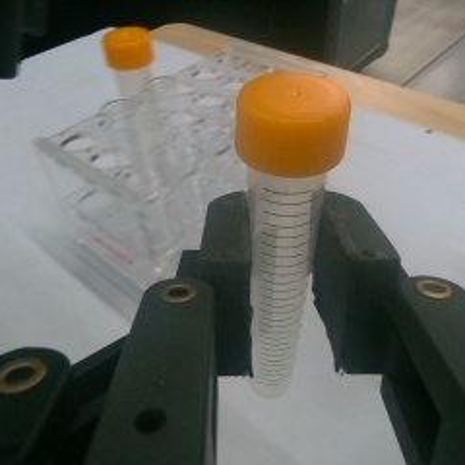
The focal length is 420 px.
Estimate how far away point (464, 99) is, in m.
1.774
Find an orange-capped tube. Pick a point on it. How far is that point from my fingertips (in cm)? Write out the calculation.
Where the fingertips would meet: at (284, 264), depth ≈ 11.2 cm
Orange-capped tube: at (126, 41), depth ≈ 17.5 cm
Ahead = object depth − fingertip depth = 17.5 − 11.2 = 6.3 cm
Right of the fingertips ≈ -6.1 cm
Down from the fingertips ≈ -8.8 cm
Distance = √(ahead² + right² + down²) = √(6.3² + (-6.1)² + (-8.8)²) = 12.4 cm
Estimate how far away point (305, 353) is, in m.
0.206
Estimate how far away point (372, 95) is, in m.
0.428
